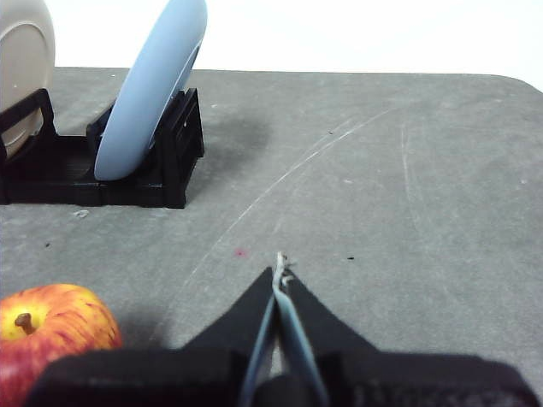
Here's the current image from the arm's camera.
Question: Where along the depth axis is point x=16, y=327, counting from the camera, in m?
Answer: 0.182 meters.

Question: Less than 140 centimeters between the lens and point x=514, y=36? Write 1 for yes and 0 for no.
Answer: 1

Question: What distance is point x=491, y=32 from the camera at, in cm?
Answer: 67.0 centimeters.

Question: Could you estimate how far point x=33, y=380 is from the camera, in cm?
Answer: 16.2 centimeters.

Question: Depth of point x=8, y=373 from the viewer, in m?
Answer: 0.162 meters.

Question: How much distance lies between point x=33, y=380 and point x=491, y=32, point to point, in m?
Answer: 0.794 meters.

